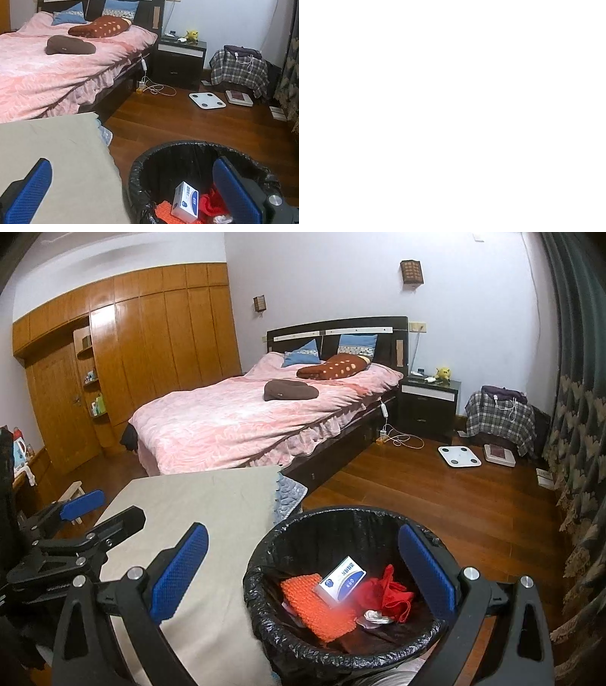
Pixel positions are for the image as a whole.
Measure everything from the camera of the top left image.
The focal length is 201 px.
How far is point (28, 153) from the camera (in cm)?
43.2
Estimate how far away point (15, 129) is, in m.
0.504
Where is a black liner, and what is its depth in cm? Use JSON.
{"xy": [142, 192], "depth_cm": 33.1}
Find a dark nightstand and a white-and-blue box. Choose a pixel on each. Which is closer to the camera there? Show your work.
Dark nightstand: pixel (181, 61), depth ≈ 190.8 cm
White-and-blue box: pixel (185, 202), depth ≈ 39.5 cm
Depths: 39.5 < 190.8
Answer: white-and-blue box
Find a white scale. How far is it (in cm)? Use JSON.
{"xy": [207, 100], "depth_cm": 179.5}
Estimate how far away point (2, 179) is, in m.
0.347
